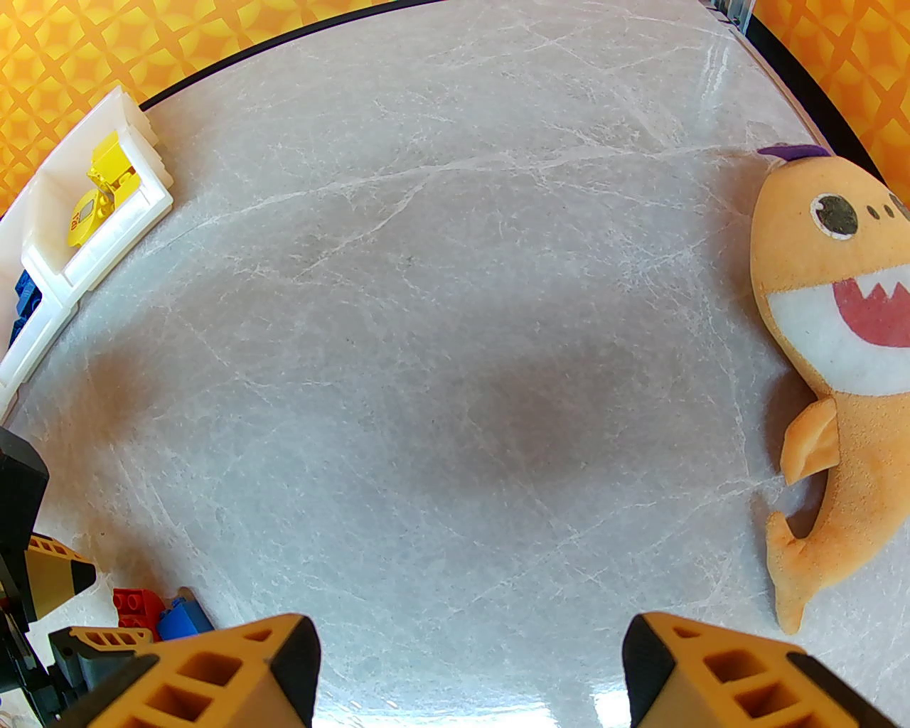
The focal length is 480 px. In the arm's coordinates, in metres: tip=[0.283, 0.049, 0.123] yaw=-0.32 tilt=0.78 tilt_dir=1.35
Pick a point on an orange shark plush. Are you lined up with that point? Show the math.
Orange shark plush: at (832, 298)
Where the gripper would land if lowered vertically: (492, 575)
Offset right in the image ≈ 0.148 m
Offset up in the image ≈ 0.097 m
Image right, in the arm's axes = (cos(yaw), sin(yaw)) = (cos(-0.32), sin(-0.32)) = (0.949, -0.315)
Image up, in the arm's axes = (-sin(yaw), cos(yaw)) = (0.315, 0.949)
Move = offset right × image right + offset up × image up = 0.148 × (0.949, -0.315) + 0.097 × (0.315, 0.949) = (0.171, 0.045) m
Target = tip + move = (0.283, 0.049) + (0.171, 0.045) = (0.454, 0.094) m
Distance to move = √(0.171² + 0.045²) = 0.177 m
Lined up (within 0.02 m)? 0.177 ≥ 0.02, so no
